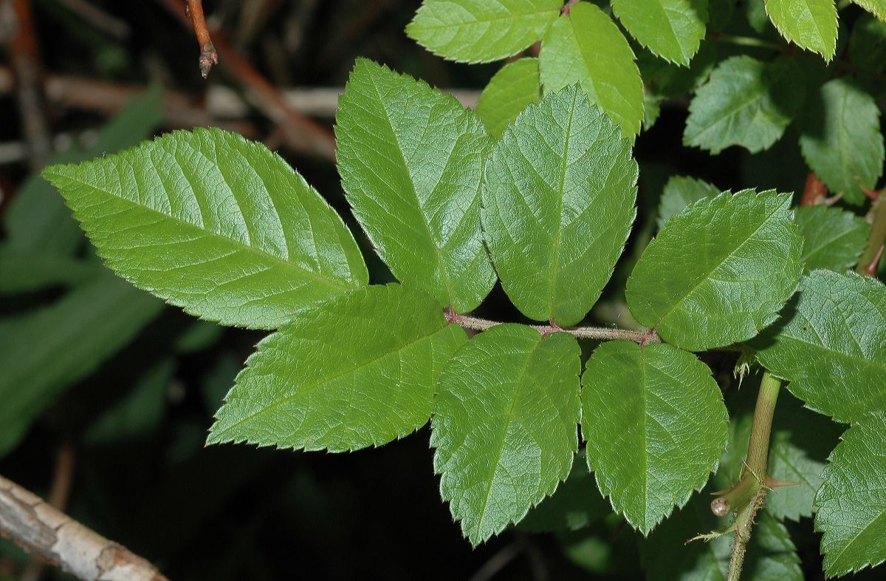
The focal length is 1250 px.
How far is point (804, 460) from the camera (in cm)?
15.4
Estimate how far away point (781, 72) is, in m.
0.162
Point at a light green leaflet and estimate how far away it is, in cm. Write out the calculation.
Pixel: (213, 227)
Endpoints: (43, 171), (365, 278)
Apparent span = sqrt((365 - 43)**2 + (278 - 171)**2) = 339 px
Physical span ~ 3.7 cm
Depth = focal length * physical span / apparent span = 1250 * 3.7 / 339 = 13.6 cm
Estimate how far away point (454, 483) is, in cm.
12.6
